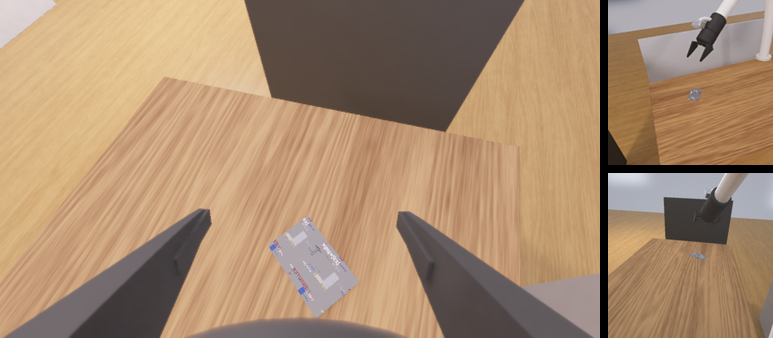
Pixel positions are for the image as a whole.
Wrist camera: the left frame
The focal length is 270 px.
[INFO] Gripper-view vertical move to the card: down
[INFO] the card lateral offset from jaws: right: 0.9 cm
